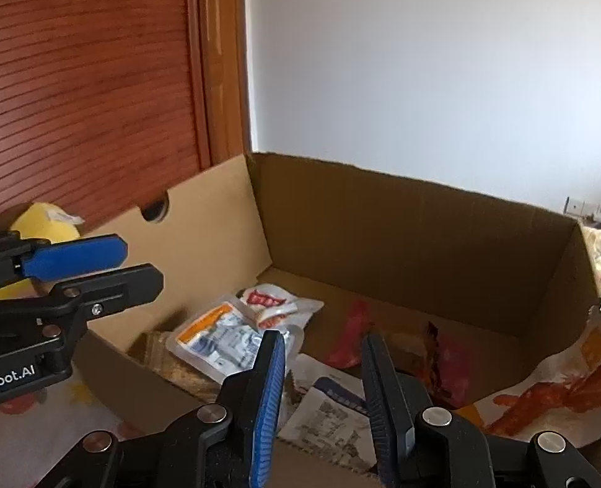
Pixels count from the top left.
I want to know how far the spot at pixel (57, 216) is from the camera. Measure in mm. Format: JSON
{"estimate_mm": 564}
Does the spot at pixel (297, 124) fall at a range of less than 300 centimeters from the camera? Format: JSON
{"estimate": true}
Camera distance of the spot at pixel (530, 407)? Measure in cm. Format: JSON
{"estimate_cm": 13.9}
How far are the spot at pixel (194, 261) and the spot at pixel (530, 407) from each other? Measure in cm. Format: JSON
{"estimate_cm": 26.6}
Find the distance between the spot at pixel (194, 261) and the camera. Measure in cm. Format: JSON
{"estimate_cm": 31.2}
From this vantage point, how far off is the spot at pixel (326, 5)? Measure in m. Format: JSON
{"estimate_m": 1.636}
